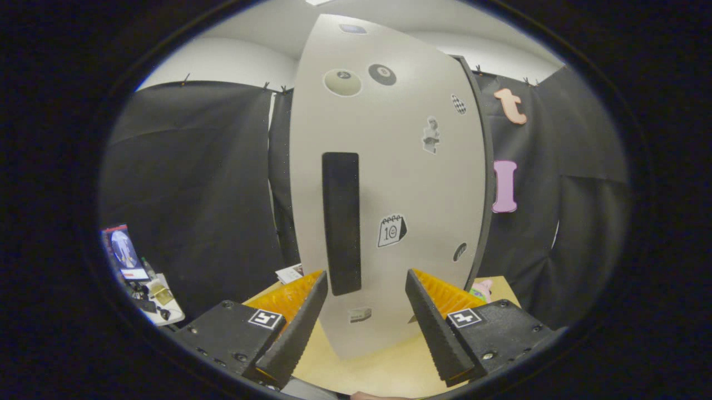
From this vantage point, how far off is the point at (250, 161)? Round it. I'd estimate 87 cm.
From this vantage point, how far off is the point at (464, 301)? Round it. I'd estimate 8 cm.
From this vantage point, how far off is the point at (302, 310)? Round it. I'd estimate 8 cm.
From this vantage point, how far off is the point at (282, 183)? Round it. I'd estimate 103 cm.
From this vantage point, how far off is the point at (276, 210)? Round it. I'd estimate 108 cm.
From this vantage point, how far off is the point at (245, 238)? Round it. I'd estimate 87 cm.
